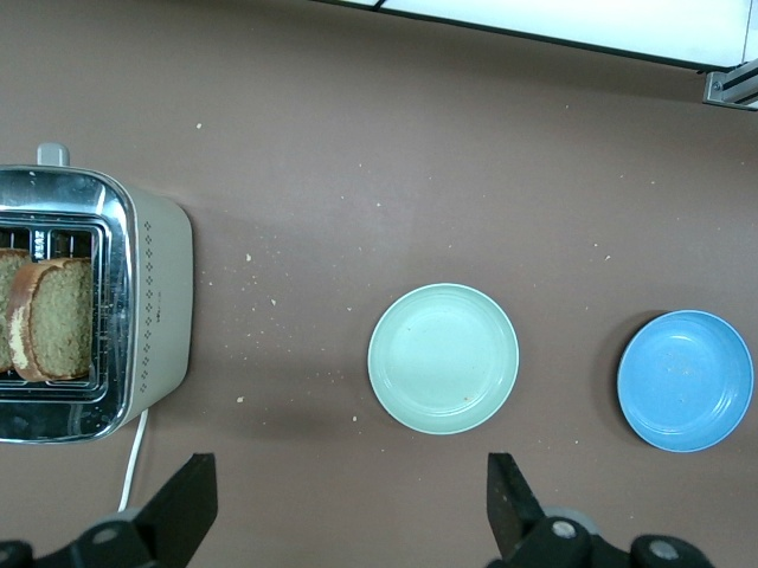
Is the toaster farther right than the robot hand? no
With a reach of 200 millimetres from the fingertips, would the gripper be able to touch the slice without moving the arm? no
